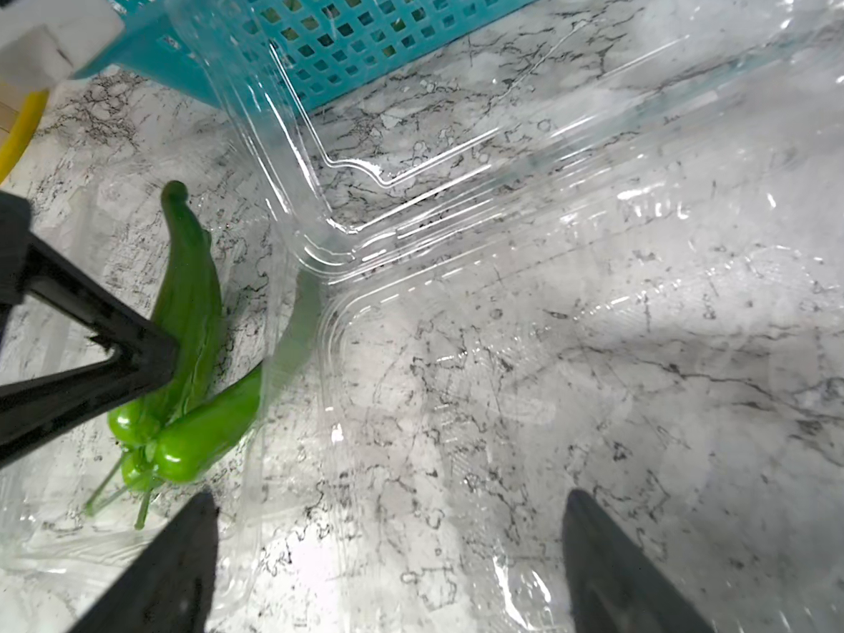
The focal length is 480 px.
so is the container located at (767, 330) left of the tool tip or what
No
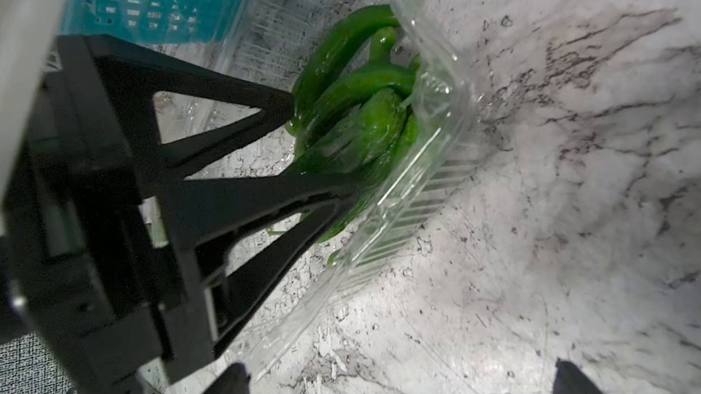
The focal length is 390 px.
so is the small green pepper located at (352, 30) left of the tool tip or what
Yes
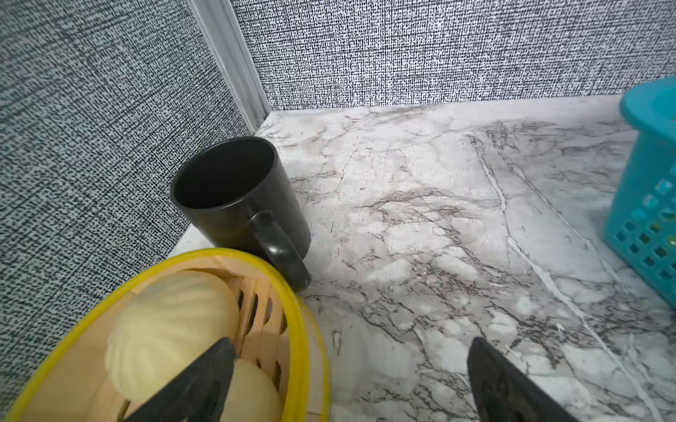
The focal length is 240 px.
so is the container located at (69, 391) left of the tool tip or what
Yes
